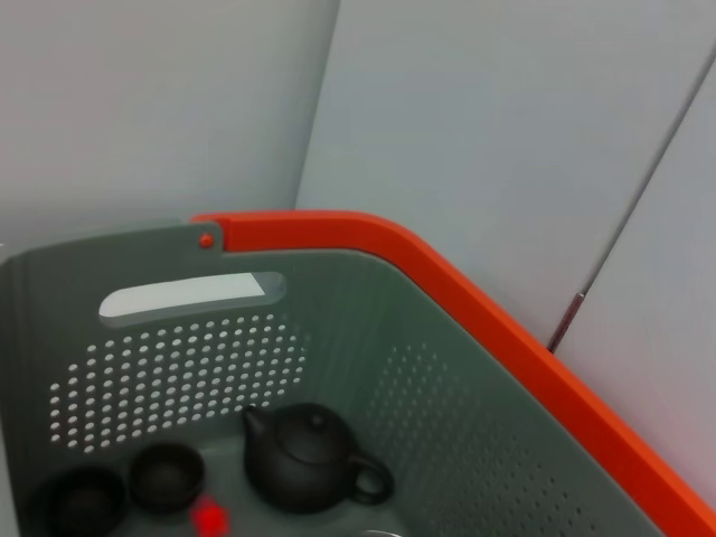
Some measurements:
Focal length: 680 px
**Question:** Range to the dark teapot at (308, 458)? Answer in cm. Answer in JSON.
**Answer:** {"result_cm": 44.5}

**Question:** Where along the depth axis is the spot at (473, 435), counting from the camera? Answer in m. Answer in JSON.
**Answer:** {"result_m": 0.411}

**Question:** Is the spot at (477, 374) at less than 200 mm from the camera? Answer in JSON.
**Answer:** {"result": false}

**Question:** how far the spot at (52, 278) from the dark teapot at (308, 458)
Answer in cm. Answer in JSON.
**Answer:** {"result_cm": 19.9}

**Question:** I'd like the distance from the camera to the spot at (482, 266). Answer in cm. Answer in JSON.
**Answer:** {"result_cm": 46.6}

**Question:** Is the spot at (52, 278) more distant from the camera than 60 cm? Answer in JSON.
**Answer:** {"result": false}

